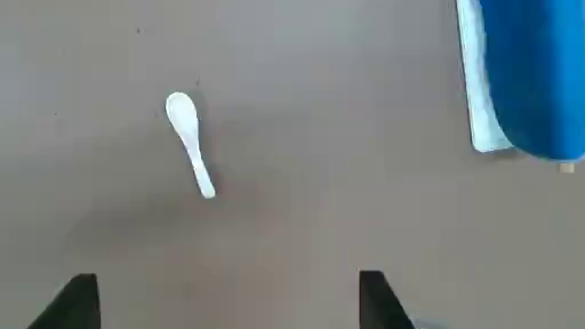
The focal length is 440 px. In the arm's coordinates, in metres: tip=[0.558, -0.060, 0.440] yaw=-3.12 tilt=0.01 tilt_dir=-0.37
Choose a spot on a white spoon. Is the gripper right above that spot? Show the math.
White spoon: pixel (181, 111)
Where the gripper would land: (254, 124)
Error right in the image: about -0.092 m
Error up in the image: about 0.020 m
Image right, in the arm's axes = (cos(yaw), sin(yaw)) = (cos(-3.12), sin(-3.12)) = (-1.000, -0.022)
Image up, in the arm's axes = (-sin(yaw), cos(yaw)) = (0.022, -1.000)
Move = error right * image right + error up * image up = -0.092 * (-1.000, -0.022) + 0.020 * (0.022, -1.000) = (0.092, -0.018) m
Goal = tip + move = (0.558, -0.060) + (0.092, -0.018) = (0.650, -0.078) m
Length of the move = sqrt(0.092^2 + (-0.018)^2) = 0.094 m
Lined up (within 0.02 m)? 0.094 >= 0.02, so no
